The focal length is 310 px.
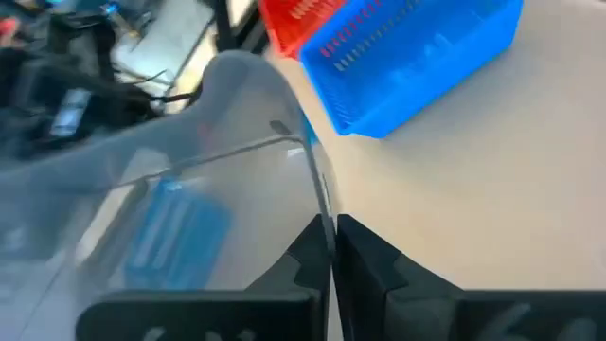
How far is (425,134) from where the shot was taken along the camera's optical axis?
0.253 m

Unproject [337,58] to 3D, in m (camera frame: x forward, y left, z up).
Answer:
(0.295, -0.031, 0.111)

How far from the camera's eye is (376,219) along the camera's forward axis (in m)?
0.261

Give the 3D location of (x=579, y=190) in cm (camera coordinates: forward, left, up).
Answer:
(18.7, -16.9, -1.1)

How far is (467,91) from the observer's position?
241 millimetres

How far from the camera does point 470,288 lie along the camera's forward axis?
209 mm

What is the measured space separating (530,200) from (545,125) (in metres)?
0.052

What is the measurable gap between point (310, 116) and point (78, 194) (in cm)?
22.0

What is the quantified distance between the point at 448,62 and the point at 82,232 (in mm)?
291

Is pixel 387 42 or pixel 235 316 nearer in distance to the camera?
pixel 235 316

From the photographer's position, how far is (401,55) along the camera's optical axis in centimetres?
28.1

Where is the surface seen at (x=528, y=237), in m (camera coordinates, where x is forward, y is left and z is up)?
(0.196, -0.144, -0.041)

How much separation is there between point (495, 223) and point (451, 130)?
0.253ft

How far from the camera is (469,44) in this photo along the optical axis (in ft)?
0.675

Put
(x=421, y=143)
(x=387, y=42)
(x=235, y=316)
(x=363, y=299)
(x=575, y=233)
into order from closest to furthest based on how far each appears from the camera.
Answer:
(x=235, y=316) → (x=363, y=299) → (x=575, y=233) → (x=421, y=143) → (x=387, y=42)

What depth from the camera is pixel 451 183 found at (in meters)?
0.232

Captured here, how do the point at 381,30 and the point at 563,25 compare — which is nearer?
the point at 563,25

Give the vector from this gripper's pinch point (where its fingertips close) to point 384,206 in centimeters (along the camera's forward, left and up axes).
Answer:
(15.0, -5.7, -0.9)

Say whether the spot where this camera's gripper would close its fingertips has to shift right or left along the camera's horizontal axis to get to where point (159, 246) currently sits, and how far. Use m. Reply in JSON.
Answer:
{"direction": "left", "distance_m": 0.116}

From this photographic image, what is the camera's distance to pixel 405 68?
10.80 inches

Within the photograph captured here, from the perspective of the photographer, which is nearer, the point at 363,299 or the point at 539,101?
the point at 363,299

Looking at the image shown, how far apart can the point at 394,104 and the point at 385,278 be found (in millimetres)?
190

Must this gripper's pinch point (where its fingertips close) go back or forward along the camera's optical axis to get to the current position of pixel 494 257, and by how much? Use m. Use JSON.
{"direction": "forward", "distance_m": 0.095}

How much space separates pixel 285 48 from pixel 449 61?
15.5 centimetres

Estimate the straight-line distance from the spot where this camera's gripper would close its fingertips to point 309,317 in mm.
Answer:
75

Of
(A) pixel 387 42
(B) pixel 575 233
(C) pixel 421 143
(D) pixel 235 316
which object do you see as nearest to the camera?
(D) pixel 235 316

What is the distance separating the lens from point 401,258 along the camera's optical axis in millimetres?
72
